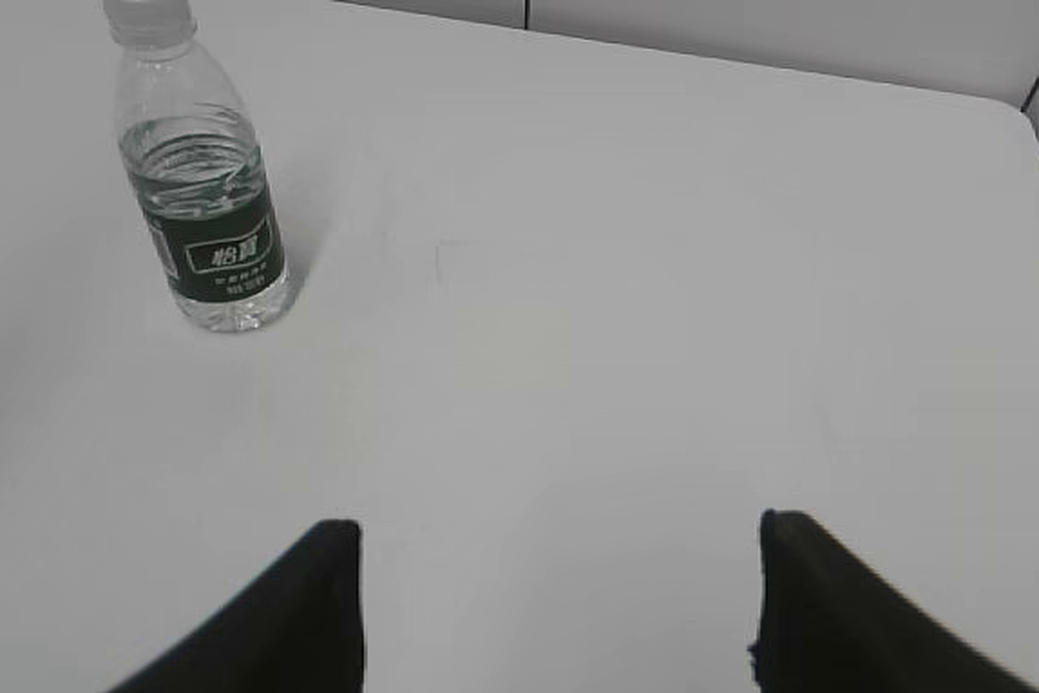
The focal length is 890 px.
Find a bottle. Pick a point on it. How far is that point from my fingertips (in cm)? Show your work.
Where the fingertips would meet: pixel (565, 588), depth ≈ 12.1 cm
Bottle: pixel (205, 199), depth ≈ 39.1 cm
Ahead = object depth - fingertip depth = 39.1 - 12.1 = 27.0 cm
Right of the fingertips ≈ -16.0 cm
Down from the fingertips ≈ -11.4 cm
Total distance = sqrt(ahead^2 + right^2 + down^2) = sqrt(27.0^2 + (-16.0)^2 + (-11.4)^2) = 33.4 cm
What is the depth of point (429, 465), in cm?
42.2
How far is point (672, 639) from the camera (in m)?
0.38
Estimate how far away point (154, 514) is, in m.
0.39
